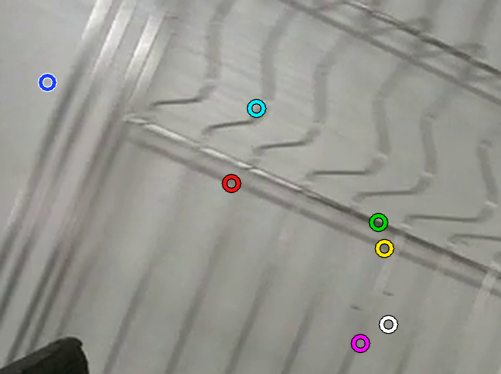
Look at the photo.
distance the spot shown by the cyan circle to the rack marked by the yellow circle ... 0.110 m
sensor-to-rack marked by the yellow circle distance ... 0.427 m
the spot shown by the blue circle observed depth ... 0.421 m
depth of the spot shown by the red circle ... 0.423 m
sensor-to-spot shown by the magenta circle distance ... 0.422 m
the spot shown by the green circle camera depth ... 0.428 m
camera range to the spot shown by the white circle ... 0.424 m
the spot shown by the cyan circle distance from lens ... 0.427 m
